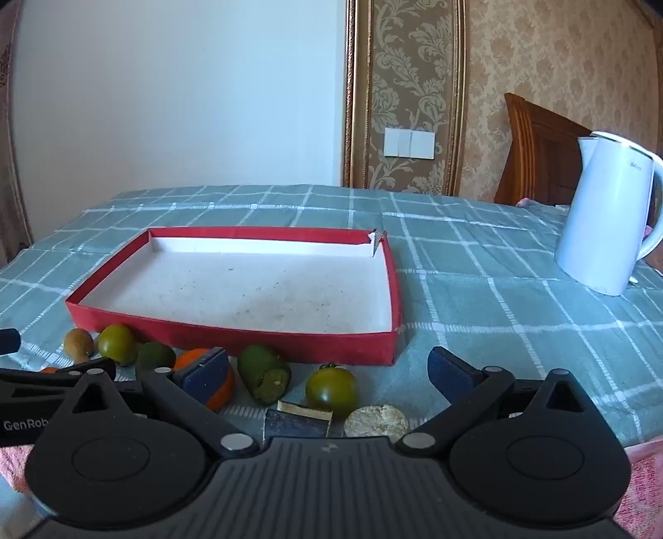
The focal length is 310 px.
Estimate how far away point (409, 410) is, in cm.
19.5
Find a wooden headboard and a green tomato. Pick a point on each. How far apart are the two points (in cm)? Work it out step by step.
Wooden headboard: pixel (544, 165), depth ≈ 92.3 cm
Green tomato: pixel (332, 388), depth ≈ 18.0 cm
Difference in the image plane ≈ 96.3 cm
Depth difference = 92.3 − 18.0 = 74.3 cm
Distance = √(difference in the image plane² + depth difference²) = √(96.3² + 74.3²) = 121.6 cm
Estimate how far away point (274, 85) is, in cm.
79.3
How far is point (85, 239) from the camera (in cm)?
43.6
